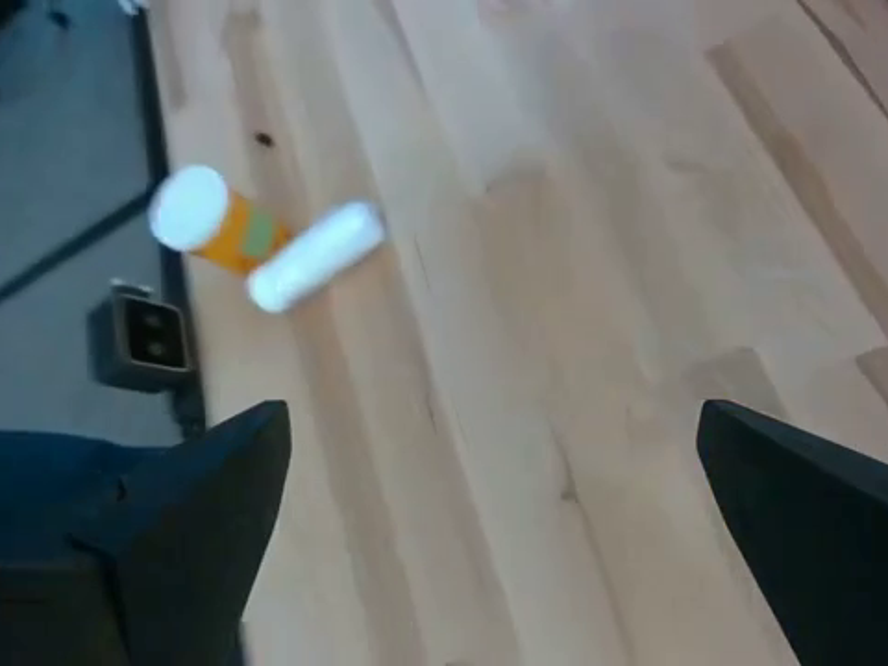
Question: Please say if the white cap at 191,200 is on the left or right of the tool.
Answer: To grasp the white cap at 191,200, the jaws have to slide left.

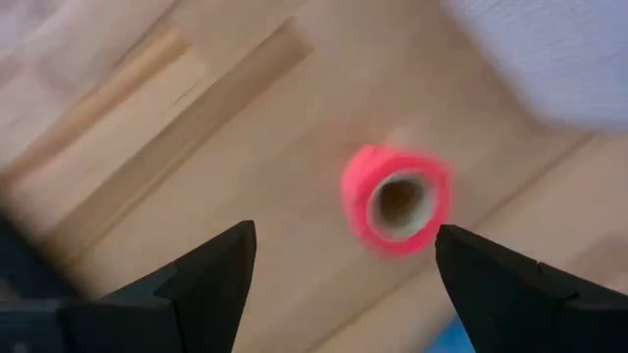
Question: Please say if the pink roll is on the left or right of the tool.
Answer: To grasp the pink roll, the jaws have to slide right.

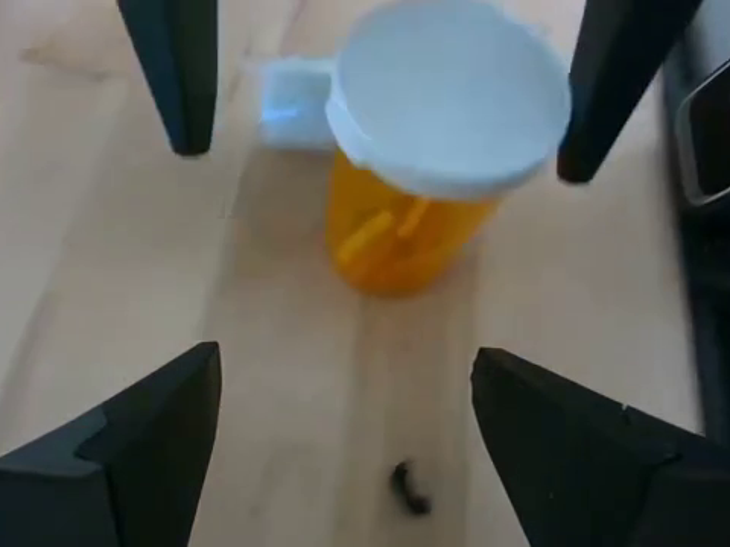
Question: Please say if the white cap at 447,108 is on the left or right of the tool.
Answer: To grasp the white cap at 447,108, the jaws have to slide right.

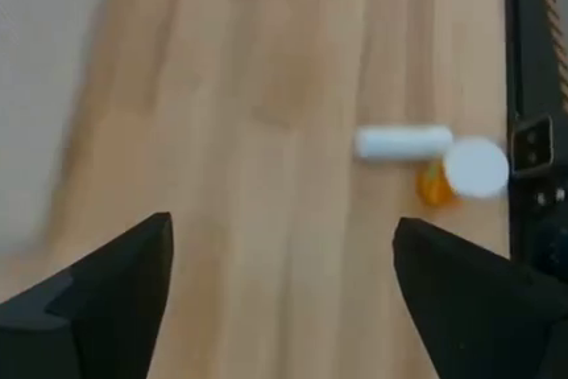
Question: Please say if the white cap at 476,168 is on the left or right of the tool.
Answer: To grasp the white cap at 476,168, the jaws have to slide right.

